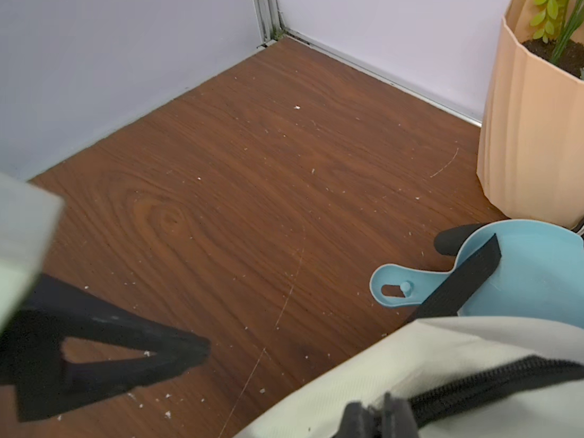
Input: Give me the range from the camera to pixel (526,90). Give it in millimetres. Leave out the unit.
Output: 294
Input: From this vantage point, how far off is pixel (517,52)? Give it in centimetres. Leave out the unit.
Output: 29
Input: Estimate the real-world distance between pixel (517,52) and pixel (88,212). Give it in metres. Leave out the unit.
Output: 0.51
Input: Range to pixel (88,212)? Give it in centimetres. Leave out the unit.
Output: 49
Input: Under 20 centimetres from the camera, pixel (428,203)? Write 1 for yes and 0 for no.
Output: 0
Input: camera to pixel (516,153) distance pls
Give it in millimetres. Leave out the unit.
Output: 342
